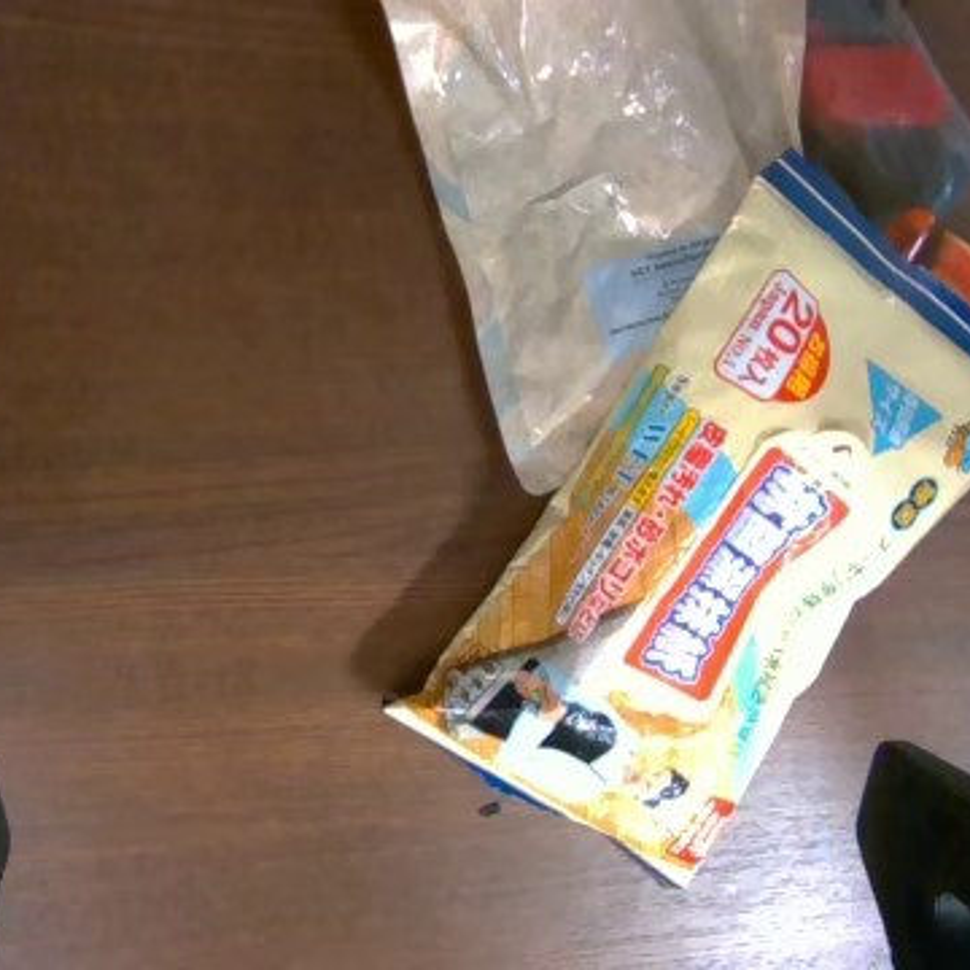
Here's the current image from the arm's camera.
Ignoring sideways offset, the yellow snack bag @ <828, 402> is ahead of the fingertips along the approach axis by 18.9 centimeters.
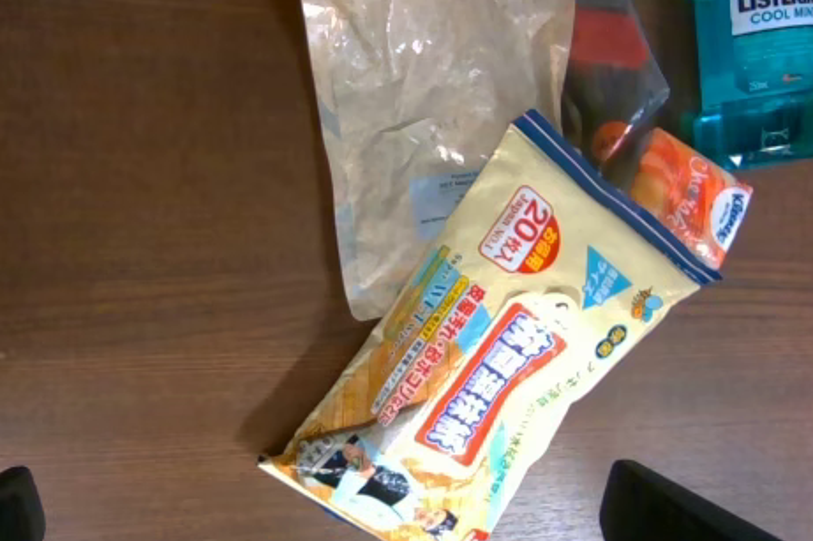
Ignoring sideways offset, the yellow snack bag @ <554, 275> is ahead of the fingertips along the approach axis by 18.0 centimeters.
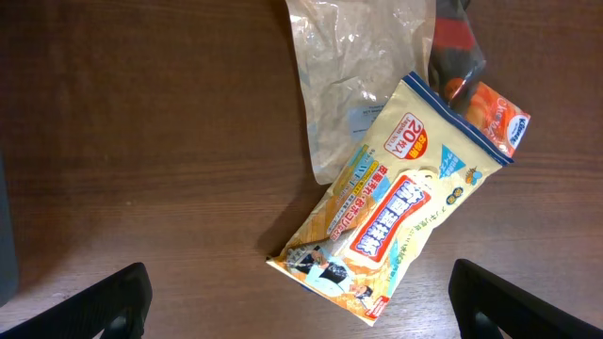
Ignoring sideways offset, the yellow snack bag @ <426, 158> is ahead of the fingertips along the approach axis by 18.1 centimeters.
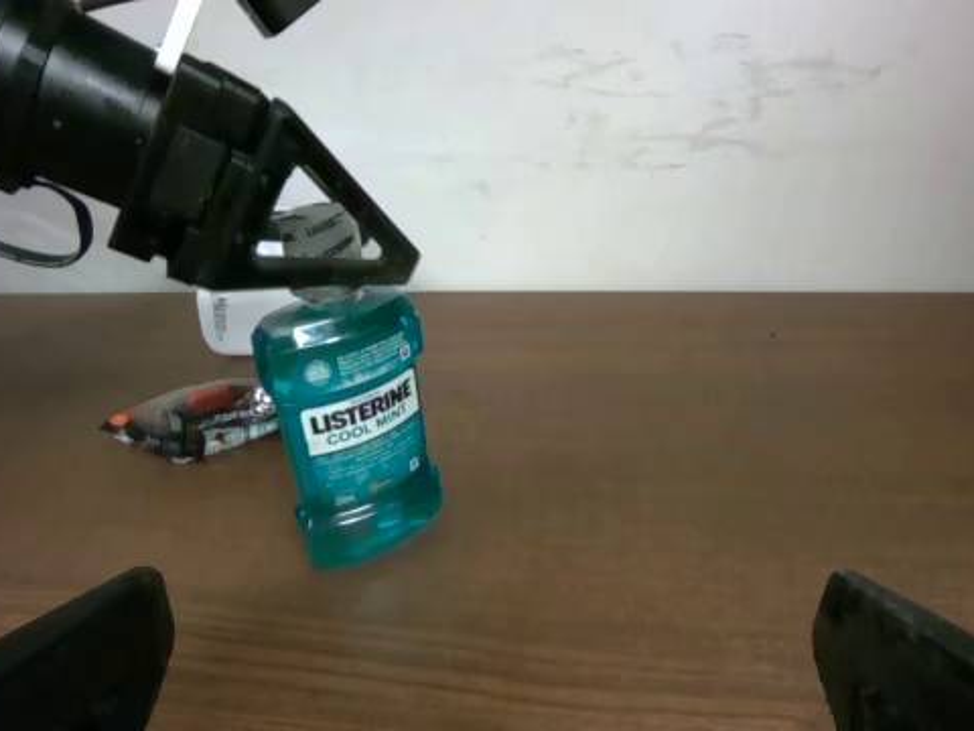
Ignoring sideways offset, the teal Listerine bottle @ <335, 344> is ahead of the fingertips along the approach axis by 18.7 centimeters.
